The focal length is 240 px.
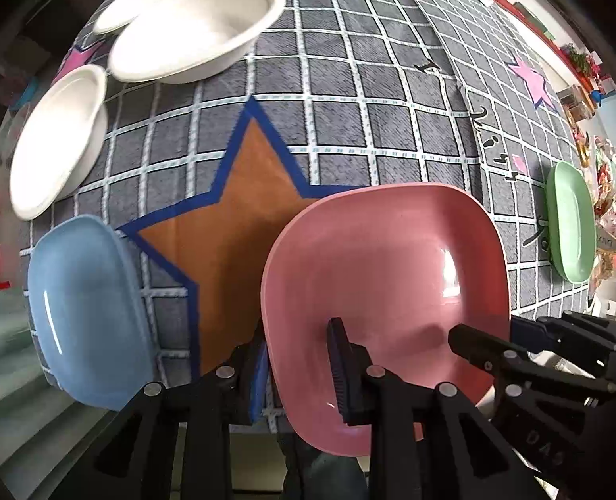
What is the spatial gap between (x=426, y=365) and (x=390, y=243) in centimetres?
9.0

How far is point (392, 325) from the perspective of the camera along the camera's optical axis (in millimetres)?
146

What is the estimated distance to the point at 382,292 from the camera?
146mm

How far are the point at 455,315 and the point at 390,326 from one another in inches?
2.14

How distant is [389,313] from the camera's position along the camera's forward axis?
0.15 metres

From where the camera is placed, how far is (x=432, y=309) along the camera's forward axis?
148mm

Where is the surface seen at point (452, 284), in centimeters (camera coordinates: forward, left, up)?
(14.9, -10.1, -2.3)

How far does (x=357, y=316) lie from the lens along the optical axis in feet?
0.47

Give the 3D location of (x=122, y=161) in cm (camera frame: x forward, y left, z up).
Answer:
(16.2, 16.4, 8.2)

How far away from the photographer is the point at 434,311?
148 mm

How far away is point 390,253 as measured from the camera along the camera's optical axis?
5.78 inches

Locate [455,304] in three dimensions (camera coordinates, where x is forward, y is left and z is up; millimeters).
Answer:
(149, -106, -38)

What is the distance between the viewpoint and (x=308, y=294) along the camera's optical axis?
0.458 ft

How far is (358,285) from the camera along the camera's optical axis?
0.15m
